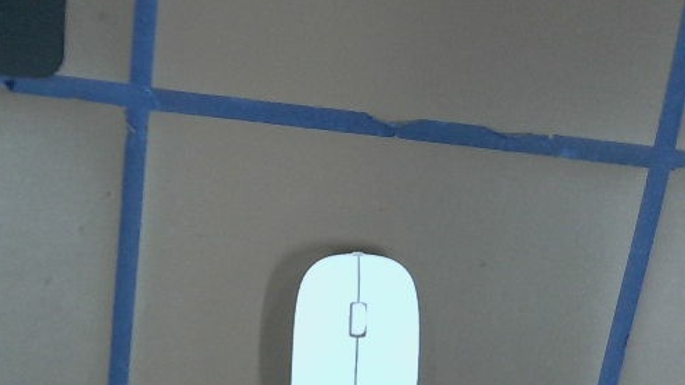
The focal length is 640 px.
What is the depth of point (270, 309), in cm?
31.2
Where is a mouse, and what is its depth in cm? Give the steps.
Location: (357, 327)
Opposite edges: (293, 362), (417, 367)
Span in the image = √((417 - 293)² + (367 - 362)²) = 124 px
Physical span ≈ 5.7 cm
Depth = focal length × physical span / span in the image = 640 × 5.7 / 124 = 29.4 cm
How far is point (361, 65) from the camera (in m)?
0.29
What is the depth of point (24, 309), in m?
0.31
